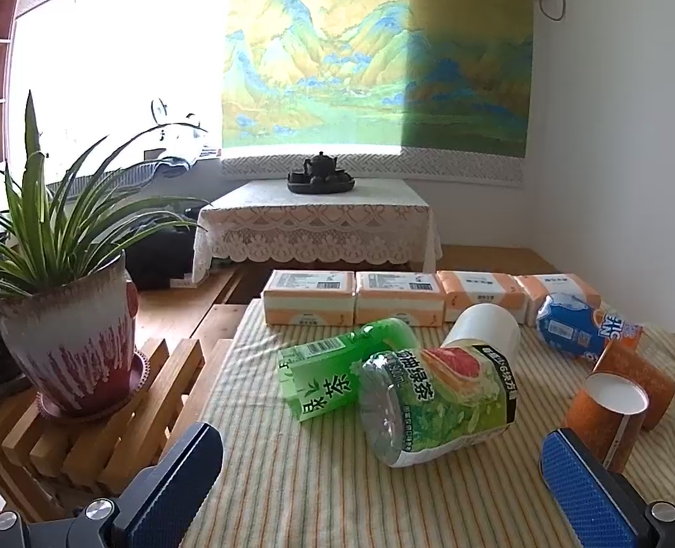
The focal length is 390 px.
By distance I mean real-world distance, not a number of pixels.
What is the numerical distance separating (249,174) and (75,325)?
1.575 metres

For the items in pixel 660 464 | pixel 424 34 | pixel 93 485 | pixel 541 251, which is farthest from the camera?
pixel 541 251

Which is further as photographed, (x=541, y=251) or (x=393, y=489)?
(x=541, y=251)

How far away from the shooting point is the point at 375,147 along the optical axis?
68.22 inches

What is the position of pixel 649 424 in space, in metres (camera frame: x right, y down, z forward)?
(0.283, 0.133, 0.251)

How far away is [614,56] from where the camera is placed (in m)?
1.010

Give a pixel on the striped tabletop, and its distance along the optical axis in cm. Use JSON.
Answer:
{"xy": [355, 520], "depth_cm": 21.9}

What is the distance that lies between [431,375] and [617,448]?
0.140 meters

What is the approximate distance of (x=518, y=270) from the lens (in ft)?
5.064

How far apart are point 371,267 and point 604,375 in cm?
99.8

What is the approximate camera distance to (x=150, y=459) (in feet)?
1.000

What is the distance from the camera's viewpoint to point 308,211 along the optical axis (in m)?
1.143

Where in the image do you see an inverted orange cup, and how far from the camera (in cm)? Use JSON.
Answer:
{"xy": [605, 419], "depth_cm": 19.2}

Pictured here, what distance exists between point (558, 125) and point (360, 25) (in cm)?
101.1

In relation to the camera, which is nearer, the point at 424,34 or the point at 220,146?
the point at 424,34

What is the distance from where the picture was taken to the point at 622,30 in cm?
92.8

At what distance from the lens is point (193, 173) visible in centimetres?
176.1

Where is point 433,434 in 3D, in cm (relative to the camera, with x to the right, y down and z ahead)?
(6.0, 10.2, 22.9)

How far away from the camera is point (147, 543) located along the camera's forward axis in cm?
6.1
